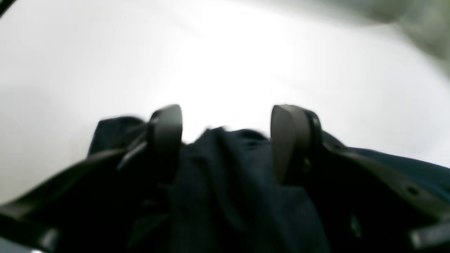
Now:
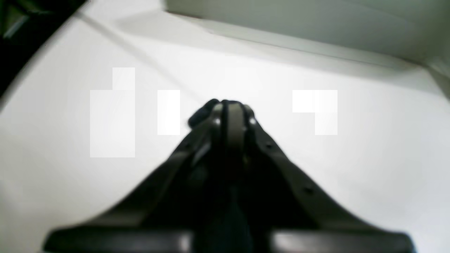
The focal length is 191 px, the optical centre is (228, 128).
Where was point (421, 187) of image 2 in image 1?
[373, 100]
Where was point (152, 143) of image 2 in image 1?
[129, 45]
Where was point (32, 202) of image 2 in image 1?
[8, 78]
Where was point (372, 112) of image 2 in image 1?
[339, 45]
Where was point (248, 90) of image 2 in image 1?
[226, 15]
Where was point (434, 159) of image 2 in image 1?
[388, 84]
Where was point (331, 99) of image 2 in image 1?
[303, 32]
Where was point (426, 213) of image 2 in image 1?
[374, 117]
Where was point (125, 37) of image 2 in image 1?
out of view
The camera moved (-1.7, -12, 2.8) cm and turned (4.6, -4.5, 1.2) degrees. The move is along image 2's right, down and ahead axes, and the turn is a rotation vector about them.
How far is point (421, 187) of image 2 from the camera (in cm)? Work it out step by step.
In image 1: (373, 100)
Lens distortion: small
Corrected for the turn = (373, 100) rotated by (-4.6, 4.5, -1.2) degrees = (396, 111)
Disparity in y = 111 − 187 = -76 px
Pixels from centre = 111 − 128 = -17 px
Depth = (focal length × move down − pixels from centre × move ahead) / disparity = (191 × (-12) − (-17) × 2.8) / (-76) = (-2292 − (-47.6)) / (-76) = -2244.4 / (-76) = 29.5 cm
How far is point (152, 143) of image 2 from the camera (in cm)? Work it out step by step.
In image 1: (129, 45)
Lens distortion: small
Corrected for the turn = (129, 45) rotated by (-4.6, 4.5, -1.2) degrees = (148, 67)
Disparity in y = 67 − 143 = -76 px
Pixels from centre = 67 − 128 = -61 px
Depth = (focal length × move down − pixels from centre × move ahead) / disparity = (191 × (-12) − (-61) × 2.8) / (-76) = (-2292 − (-170.8)) / (-76) = -2121.2 / (-76) = 27.9 cm
